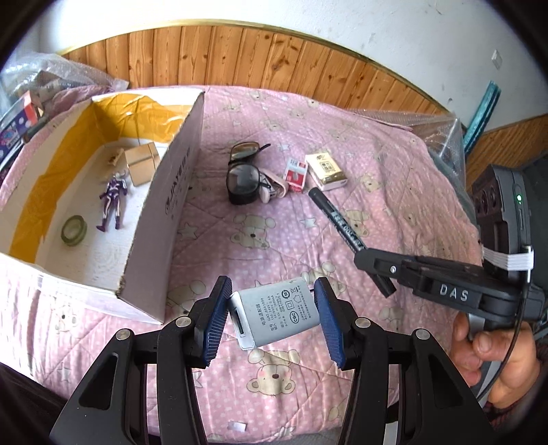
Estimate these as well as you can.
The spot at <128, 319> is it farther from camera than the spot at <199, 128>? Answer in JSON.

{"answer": false}

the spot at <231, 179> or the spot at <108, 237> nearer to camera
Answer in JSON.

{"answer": "spot at <108, 237>"}

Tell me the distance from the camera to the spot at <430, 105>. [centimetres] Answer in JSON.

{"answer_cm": 60.0}

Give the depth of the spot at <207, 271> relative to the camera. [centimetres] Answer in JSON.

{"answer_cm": 24.2}

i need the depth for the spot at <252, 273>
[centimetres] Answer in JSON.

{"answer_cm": 25.3}

